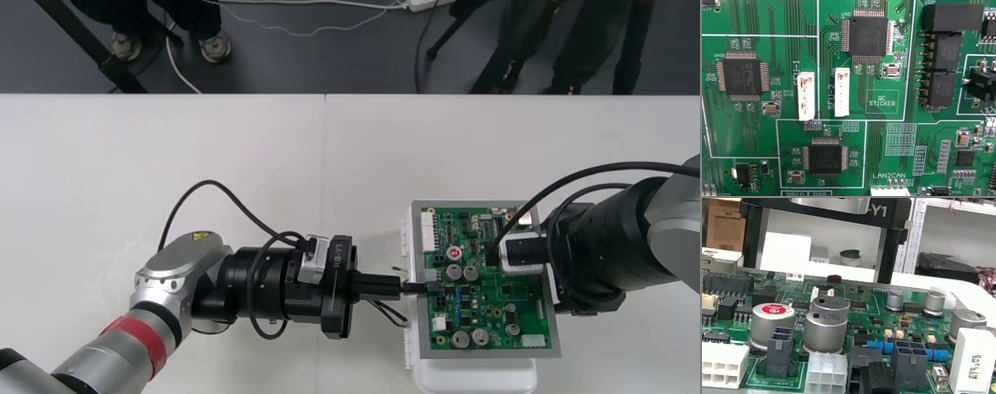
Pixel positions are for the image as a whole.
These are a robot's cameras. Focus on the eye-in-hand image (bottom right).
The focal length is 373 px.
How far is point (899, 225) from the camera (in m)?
0.271
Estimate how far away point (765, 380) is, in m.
0.142
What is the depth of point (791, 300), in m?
0.224
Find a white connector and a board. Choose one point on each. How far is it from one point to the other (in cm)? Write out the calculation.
White connector: at (826, 386), depth: about 13.8 cm
Board: at (905, 328), depth: about 21.7 cm
Offset across the image: about 3.3 cm
Depth offset = 21.7 - 13.8 = 7.9 cm
Straight-line distance = sqrt(offset across the image^2 + depth offset^2) = sqrt(3.3^2 + 7.9^2) = 8.6 cm
